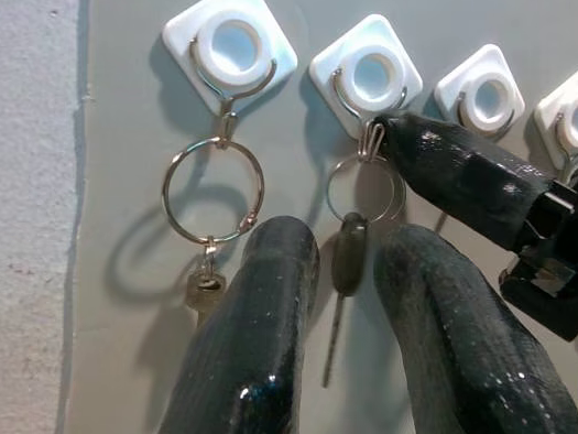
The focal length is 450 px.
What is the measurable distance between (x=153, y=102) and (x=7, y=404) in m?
0.122

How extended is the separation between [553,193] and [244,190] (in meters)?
0.110

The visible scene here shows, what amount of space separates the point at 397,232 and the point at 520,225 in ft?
0.252

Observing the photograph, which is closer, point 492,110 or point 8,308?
point 8,308

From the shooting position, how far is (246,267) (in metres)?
0.079

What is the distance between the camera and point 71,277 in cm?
16.8

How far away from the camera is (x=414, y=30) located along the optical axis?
0.613 feet

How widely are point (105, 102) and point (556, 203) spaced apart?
15.8 cm

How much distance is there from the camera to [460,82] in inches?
7.61

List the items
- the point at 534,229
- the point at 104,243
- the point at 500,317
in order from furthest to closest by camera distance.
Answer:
the point at 104,243, the point at 534,229, the point at 500,317

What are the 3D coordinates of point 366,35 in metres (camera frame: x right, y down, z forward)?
(0.031, -0.073, 0.178)

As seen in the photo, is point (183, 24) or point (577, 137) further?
point (577, 137)

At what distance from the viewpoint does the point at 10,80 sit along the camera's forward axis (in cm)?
15.3

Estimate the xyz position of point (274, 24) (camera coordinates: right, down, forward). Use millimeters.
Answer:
(-5, -72, 166)

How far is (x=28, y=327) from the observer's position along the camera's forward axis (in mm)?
169

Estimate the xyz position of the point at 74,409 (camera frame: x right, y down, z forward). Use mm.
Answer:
(-81, 73, 176)

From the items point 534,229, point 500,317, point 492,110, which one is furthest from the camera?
point 492,110

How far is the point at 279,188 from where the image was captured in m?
0.181

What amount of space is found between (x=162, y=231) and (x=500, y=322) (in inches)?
5.24

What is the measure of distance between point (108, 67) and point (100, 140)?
0.084ft

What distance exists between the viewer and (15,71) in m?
0.153

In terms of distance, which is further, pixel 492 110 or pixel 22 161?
pixel 492 110

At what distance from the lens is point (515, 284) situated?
5.90 inches
